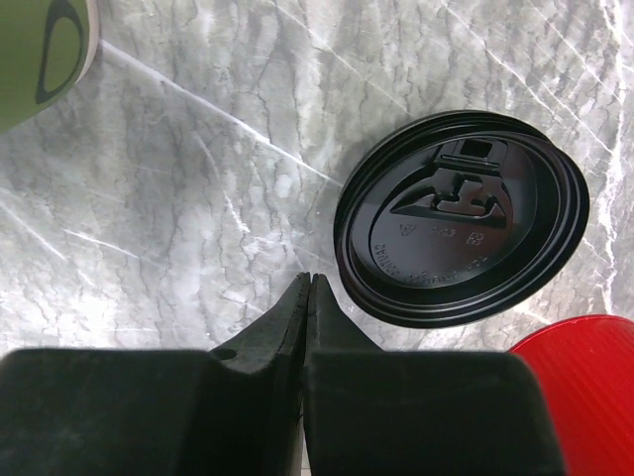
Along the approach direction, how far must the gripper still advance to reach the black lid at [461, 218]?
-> 0.023 meters
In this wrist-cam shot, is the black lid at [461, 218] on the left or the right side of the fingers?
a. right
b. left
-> a
